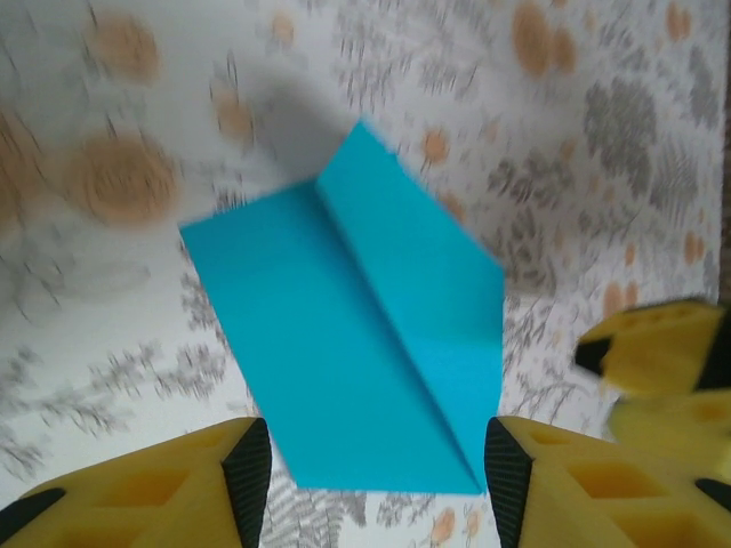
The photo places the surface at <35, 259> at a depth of 4.7 inches.
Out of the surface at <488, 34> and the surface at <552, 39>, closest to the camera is the surface at <488, 34>.
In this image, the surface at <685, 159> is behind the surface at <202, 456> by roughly 16.2 inches.
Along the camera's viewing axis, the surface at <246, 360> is 6.3 inches out.
